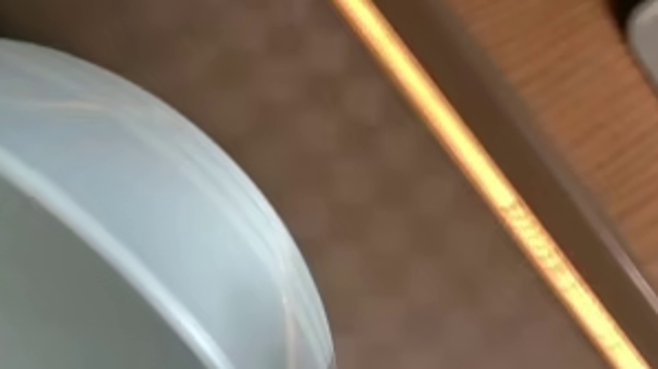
The camera is separated from the spot at (294, 36) by 21 centimeters.
The spot at (515, 361) is at a depth of 21 centimeters.
The scene depth at the spot at (645, 193) is 24 centimeters.
The spot at (451, 261) appears at a camera distance of 21 centimeters.
